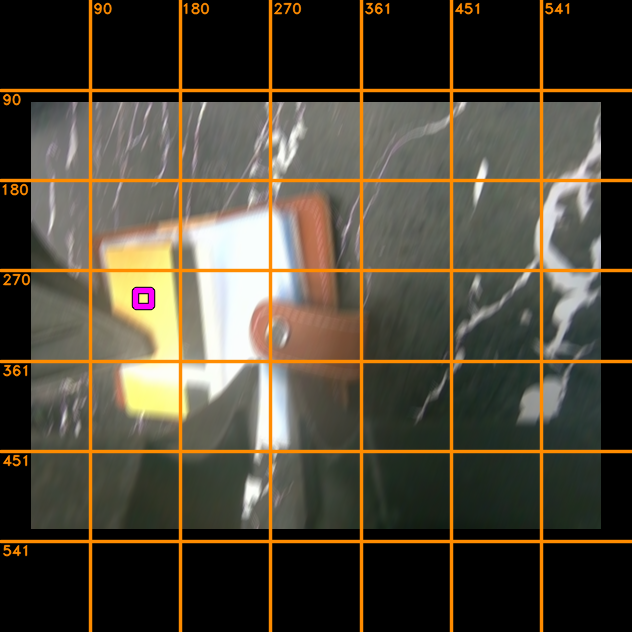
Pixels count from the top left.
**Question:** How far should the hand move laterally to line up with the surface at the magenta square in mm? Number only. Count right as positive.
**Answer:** -56

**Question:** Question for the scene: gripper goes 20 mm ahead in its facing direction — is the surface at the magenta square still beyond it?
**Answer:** Yep.

